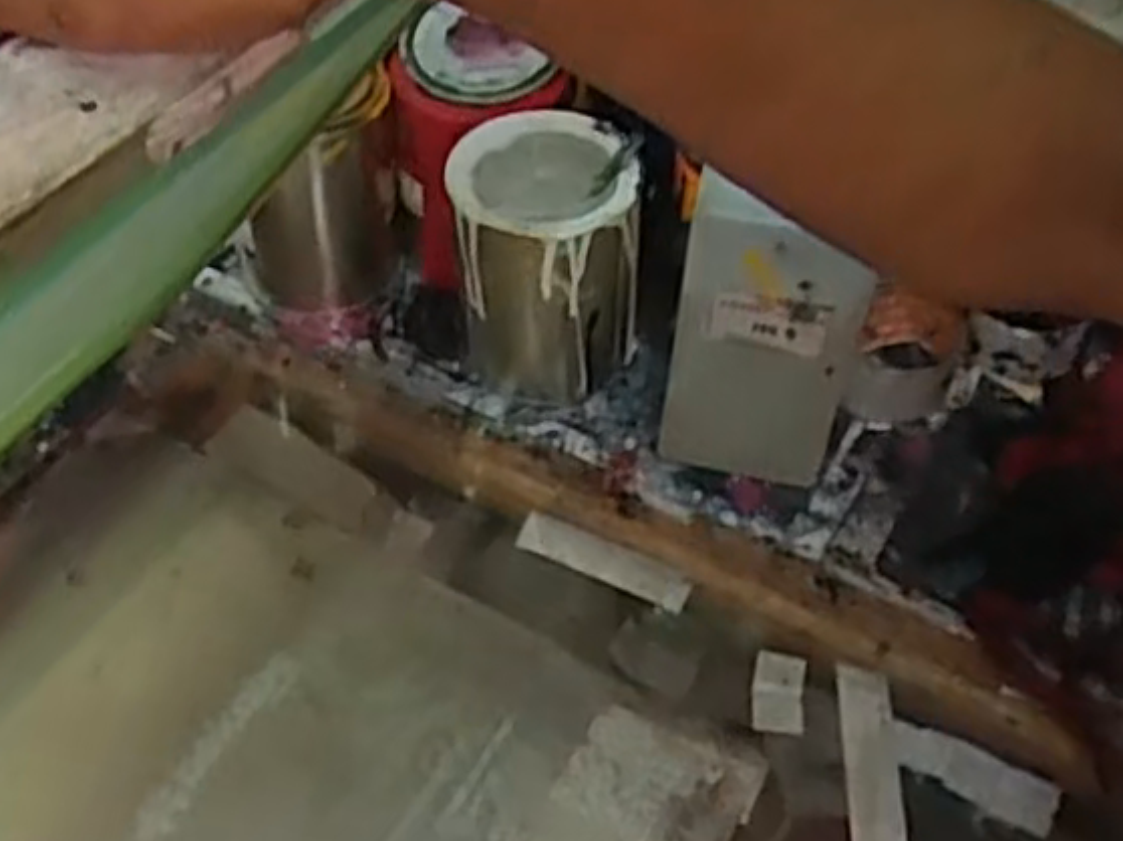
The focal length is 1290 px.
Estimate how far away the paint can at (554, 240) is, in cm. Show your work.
Endpoints: (544, 111), (544, 405)
Real size ~ 18.2 cm
Size in pixels = 405 - 111 = 294 px
Depth = focal length * real size / size in pixels = 1290 * 18.2 / 294 = 79.9 cm
